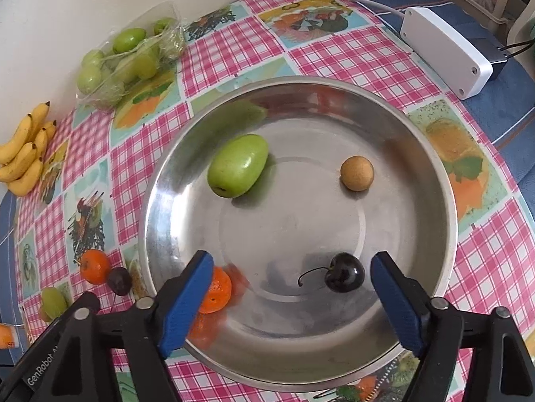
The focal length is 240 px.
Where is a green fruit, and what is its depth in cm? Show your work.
Pixel: (238, 166)
Endpoints: (217, 194), (258, 135)
Size in pixels = √((258 - 217)² + (194 - 135)²) = 72 px
Actual size ≈ 5.7 cm
Depth = focal length · actual size / size in pixels = 240 · 5.7 / 72 = 19.0 cm
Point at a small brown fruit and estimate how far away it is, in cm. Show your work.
Pixel: (357, 174)
Endpoints: (357, 155), (357, 193)
Size in pixels = 193 - 155 = 38 px
Actual size ≈ 2.7 cm
Depth = focal length · actual size / size in pixels = 240 · 2.7 / 38 = 17.1 cm
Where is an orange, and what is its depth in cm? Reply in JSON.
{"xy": [216, 290], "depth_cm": 15.2}
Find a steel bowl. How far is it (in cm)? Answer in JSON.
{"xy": [449, 225], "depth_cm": 13.2}
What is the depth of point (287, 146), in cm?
20.6
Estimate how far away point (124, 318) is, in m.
0.060
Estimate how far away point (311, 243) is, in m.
0.177
